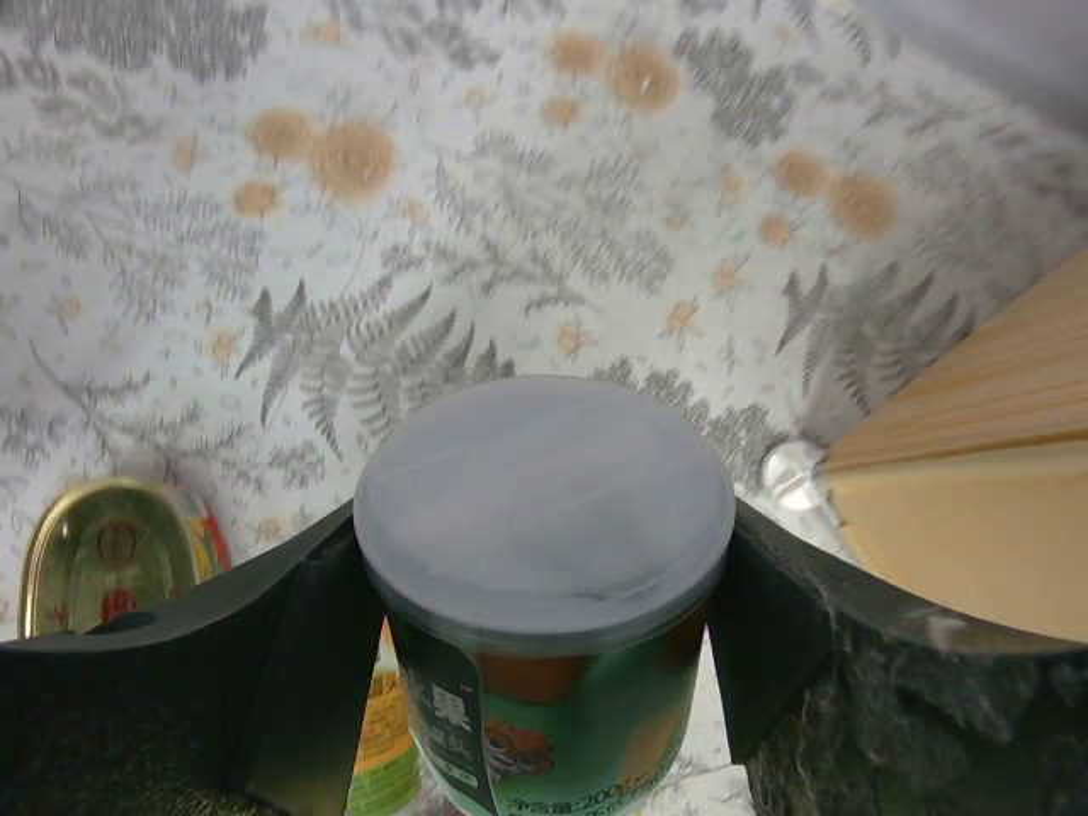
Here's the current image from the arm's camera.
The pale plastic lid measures 63 mm across.
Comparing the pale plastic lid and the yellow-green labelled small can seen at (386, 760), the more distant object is the yellow-green labelled small can.
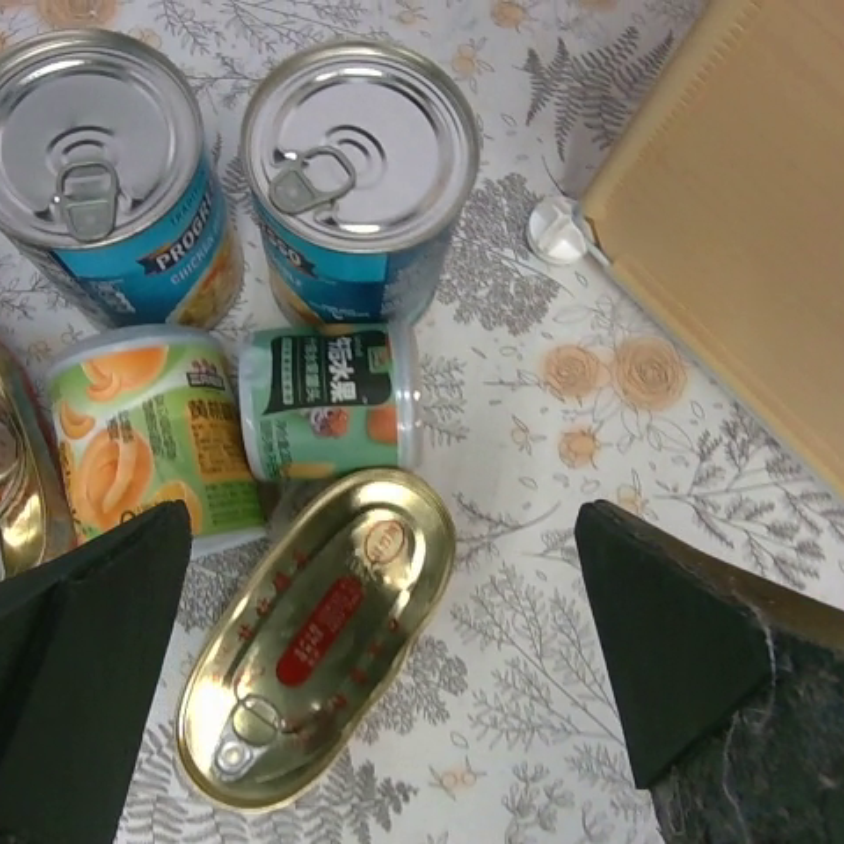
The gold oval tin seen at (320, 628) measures 69 mm across.
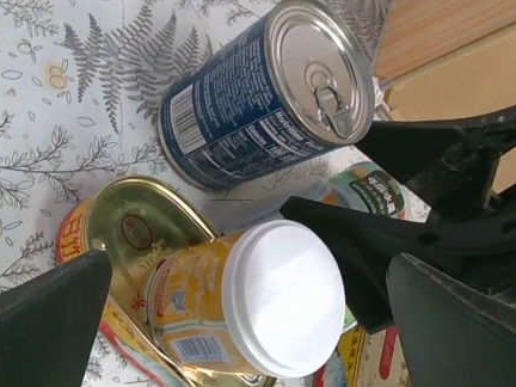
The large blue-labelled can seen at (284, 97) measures 76 mm across.
